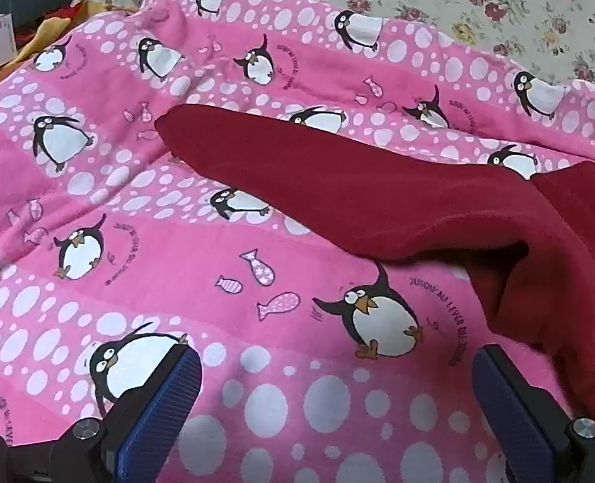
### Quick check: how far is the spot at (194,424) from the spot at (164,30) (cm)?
39.9

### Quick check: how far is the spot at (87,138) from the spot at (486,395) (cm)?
31.8

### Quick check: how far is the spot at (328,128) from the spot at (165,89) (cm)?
16.1

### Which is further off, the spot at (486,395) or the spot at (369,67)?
spot at (369,67)

